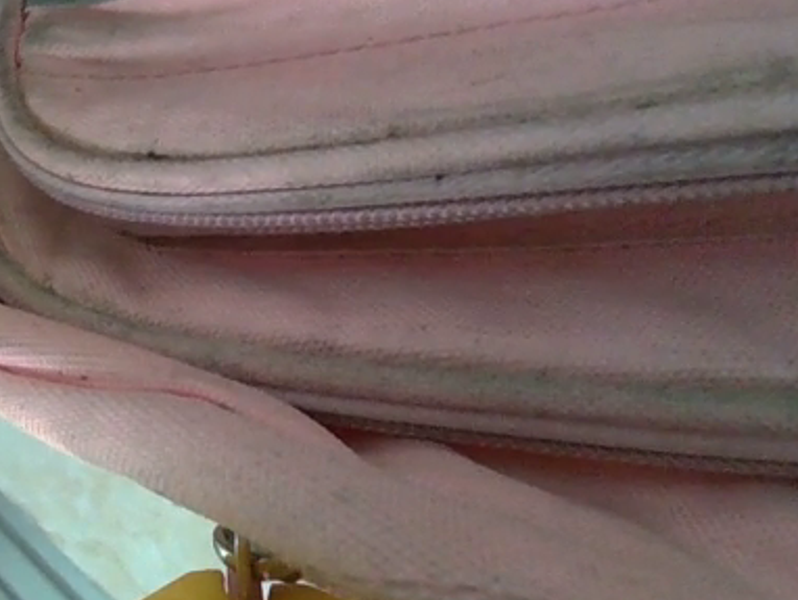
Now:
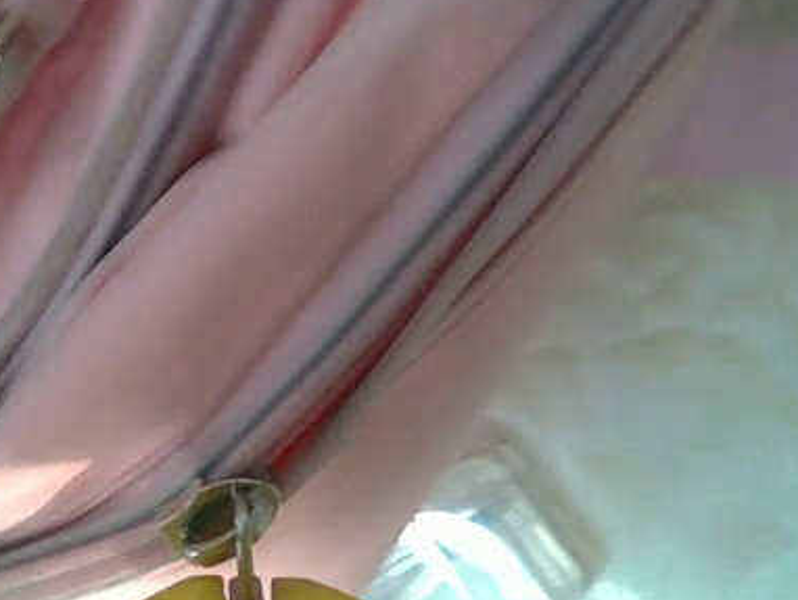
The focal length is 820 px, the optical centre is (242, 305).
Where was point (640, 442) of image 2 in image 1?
out of view
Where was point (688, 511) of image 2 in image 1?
out of view
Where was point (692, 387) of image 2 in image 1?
out of view
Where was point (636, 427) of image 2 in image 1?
out of view
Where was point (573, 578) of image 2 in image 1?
out of view
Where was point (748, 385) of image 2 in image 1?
out of view
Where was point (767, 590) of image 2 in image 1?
out of view
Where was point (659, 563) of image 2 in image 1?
out of view
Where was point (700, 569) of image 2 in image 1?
out of view
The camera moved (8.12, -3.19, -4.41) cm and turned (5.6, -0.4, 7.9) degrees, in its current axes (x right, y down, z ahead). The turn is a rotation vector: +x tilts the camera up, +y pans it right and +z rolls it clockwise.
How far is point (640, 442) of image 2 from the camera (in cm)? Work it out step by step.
In image 1: out of view, so can't triangulate
Estimated depth ≈ 17.5 cm
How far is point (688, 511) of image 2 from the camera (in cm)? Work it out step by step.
In image 1: out of view, so can't triangulate
Estimated depth ≈ 17.0 cm
